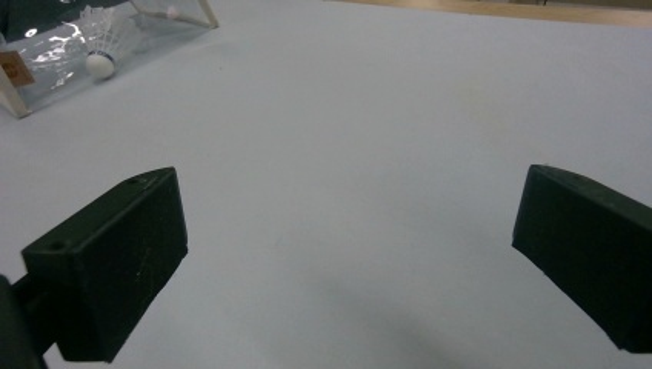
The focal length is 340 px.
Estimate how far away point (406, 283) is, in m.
0.152
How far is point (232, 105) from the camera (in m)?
0.293
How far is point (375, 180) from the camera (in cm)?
20.1
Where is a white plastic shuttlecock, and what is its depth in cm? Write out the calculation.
Position in the image: (109, 33)
Edges: (86, 42), (137, 42)
Size in pixels = 137 - 86 = 51 px
Actual size ≈ 5.7 cm
Distance from the camera = focal length * actual size / size in pixels = 340 * 5.7 / 51 = 38.0 cm
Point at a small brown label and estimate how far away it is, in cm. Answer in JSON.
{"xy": [19, 68], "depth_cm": 31.9}
